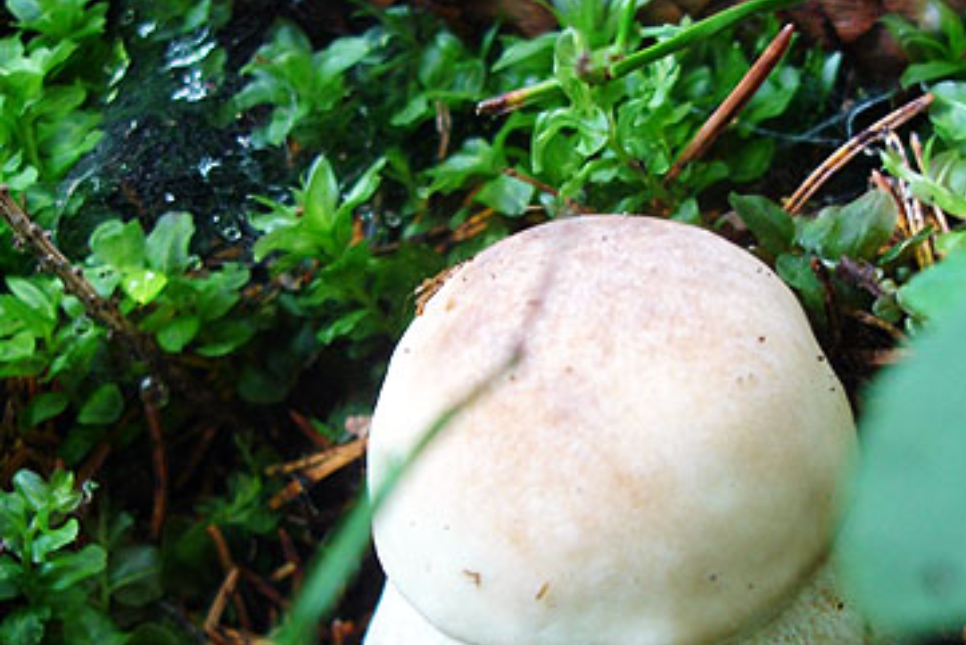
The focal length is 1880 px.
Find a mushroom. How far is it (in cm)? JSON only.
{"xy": [595, 576], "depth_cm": 16.4}
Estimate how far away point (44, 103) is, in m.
0.230
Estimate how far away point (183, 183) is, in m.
0.236
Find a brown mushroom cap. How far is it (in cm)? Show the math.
Position in the image: (611, 448)
Edges: (386, 571), (814, 341)
Size in the image = √((814 - 386)² + (571 - 341)²) = 486 px
Real size ≈ 4.4 cm
Distance from the camera = focal length · real size / size in the image = 1880 · 4.4 / 486 = 17.0 cm
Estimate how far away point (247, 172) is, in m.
0.239
